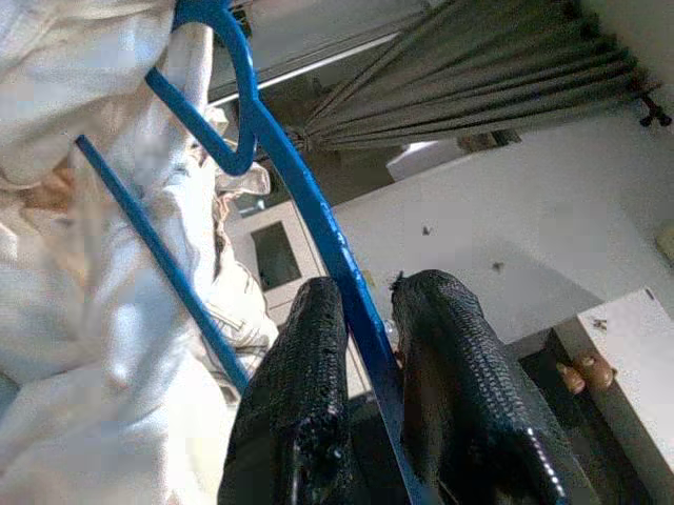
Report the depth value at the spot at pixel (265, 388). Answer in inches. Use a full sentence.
The spot at pixel (265, 388) appears at a camera distance of 2.6 in.
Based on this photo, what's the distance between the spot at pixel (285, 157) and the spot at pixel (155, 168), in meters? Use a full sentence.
The direct distance between the spot at pixel (285, 157) and the spot at pixel (155, 168) works out to 0.133 m.
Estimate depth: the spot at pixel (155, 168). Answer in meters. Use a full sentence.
In camera coordinates, the spot at pixel (155, 168) has a depth of 0.218 m.
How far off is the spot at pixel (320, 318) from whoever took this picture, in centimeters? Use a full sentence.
The spot at pixel (320, 318) appears at a camera distance of 7.8 cm.
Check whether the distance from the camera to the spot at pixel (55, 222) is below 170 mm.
no
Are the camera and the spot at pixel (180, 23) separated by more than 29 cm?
no
